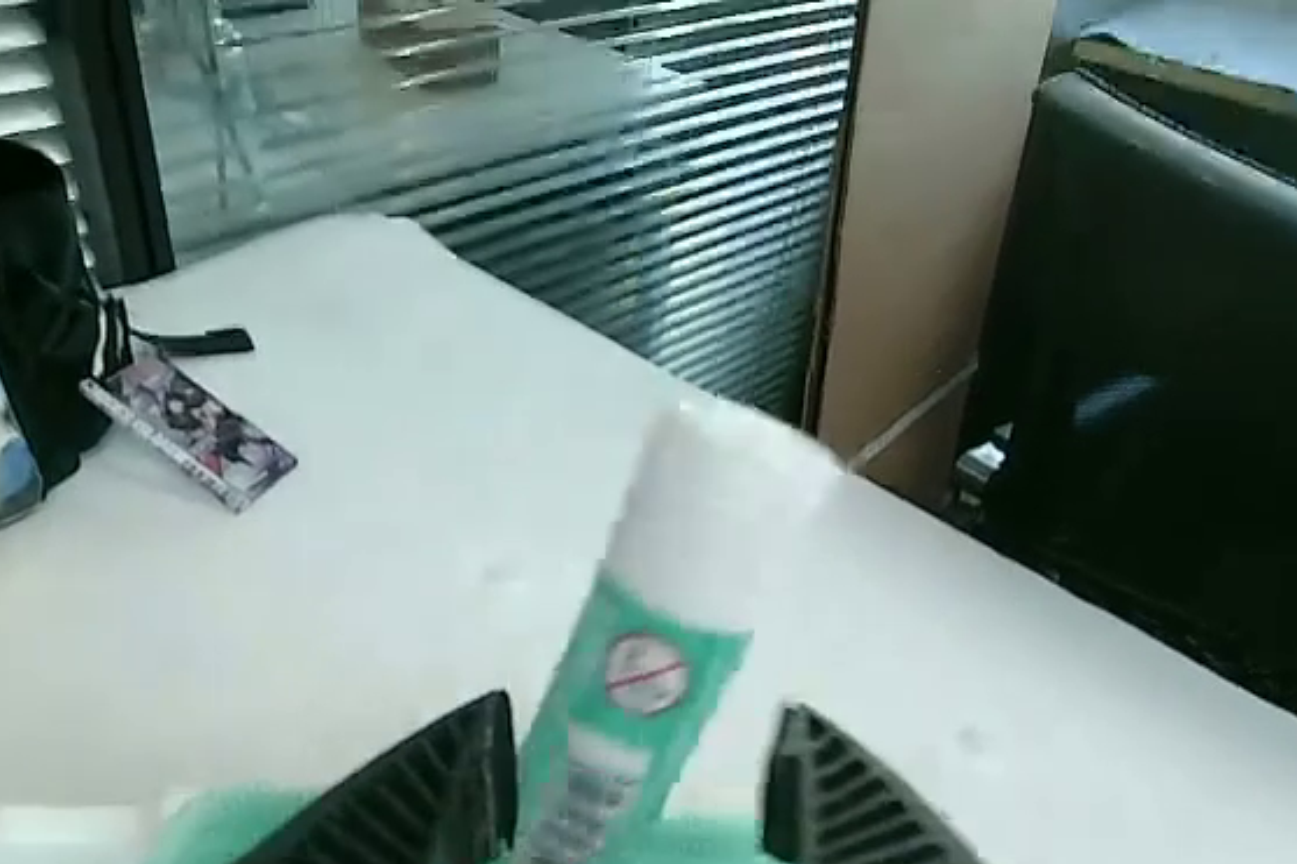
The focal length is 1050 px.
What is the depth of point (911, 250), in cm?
123.4
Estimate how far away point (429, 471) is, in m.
0.559
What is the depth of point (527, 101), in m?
0.897
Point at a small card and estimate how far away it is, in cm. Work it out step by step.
Pixel: (145, 397)
Endpoints: (119, 373), (269, 487)
Size in the image = √((269 − 119)² + (487 − 373)²) = 188 px
Physical size ≈ 9.7 cm
Depth = focal length × physical size / size in the image = 1050 × 9.7 / 188 = 54.2 cm
